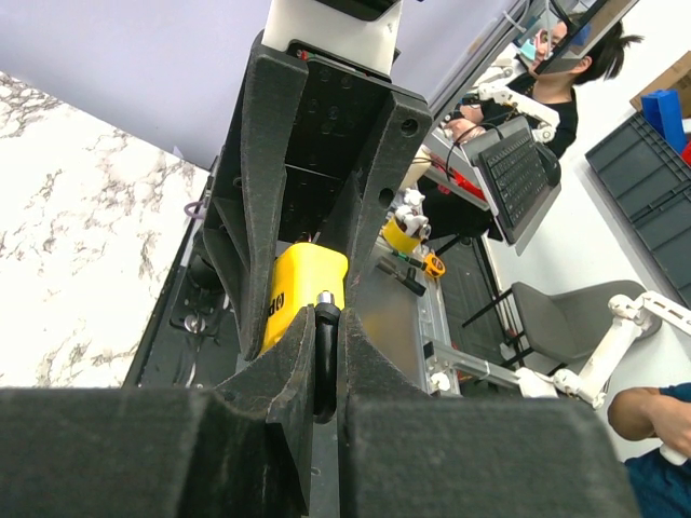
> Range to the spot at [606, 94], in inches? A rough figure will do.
approx. 100 in
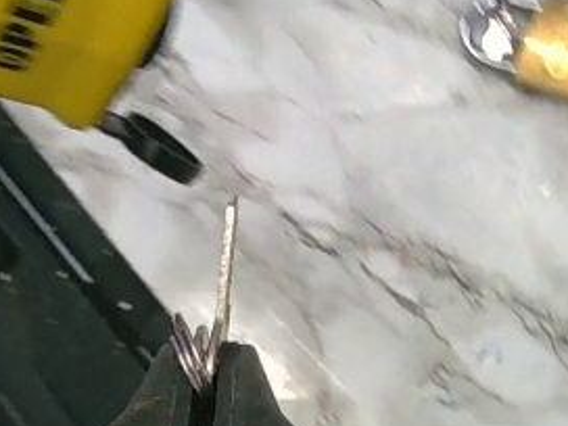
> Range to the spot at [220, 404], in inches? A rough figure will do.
approx. 4 in
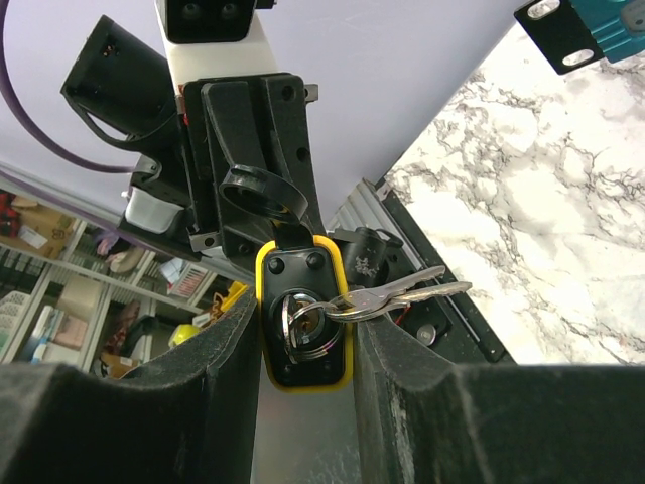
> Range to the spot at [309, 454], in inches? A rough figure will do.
approx. 24 in
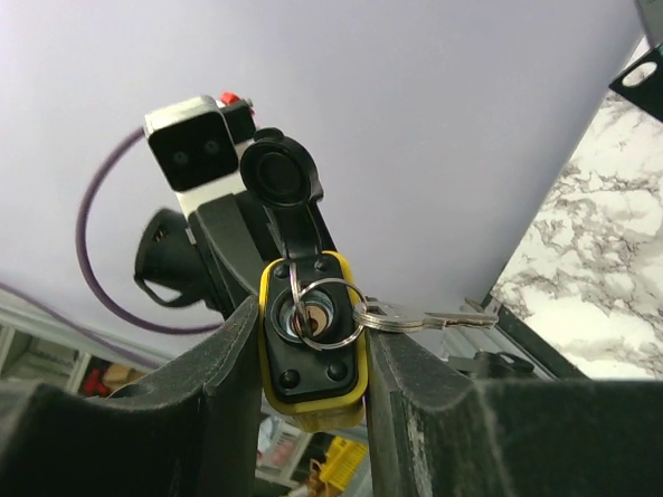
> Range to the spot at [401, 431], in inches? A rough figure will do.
approx. 3 in
